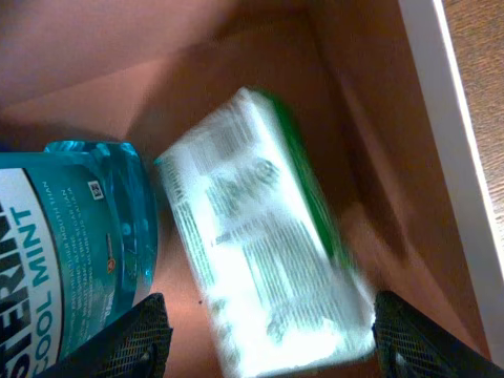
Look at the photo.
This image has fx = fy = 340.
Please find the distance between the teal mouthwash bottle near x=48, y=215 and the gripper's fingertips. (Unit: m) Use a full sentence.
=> Measured from the fingertips, the teal mouthwash bottle near x=48, y=215 is 0.060m away.
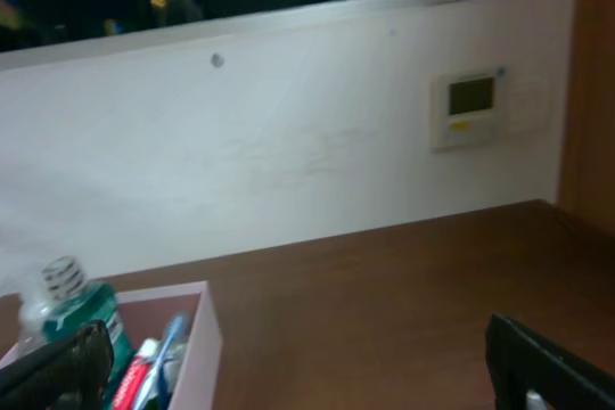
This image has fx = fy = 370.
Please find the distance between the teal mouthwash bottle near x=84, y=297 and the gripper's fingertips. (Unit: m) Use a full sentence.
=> Measured from the fingertips, the teal mouthwash bottle near x=84, y=297 is 0.341m away.
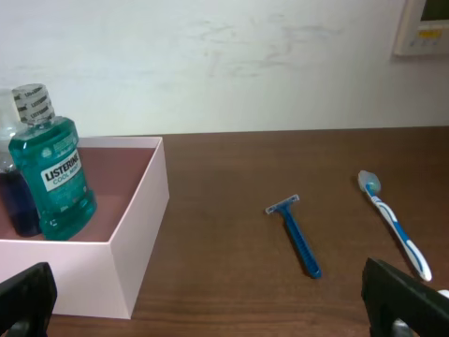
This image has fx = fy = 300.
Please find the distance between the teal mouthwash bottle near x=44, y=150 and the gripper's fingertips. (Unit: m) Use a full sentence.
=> Measured from the fingertips, the teal mouthwash bottle near x=44, y=150 is 0.264m away.
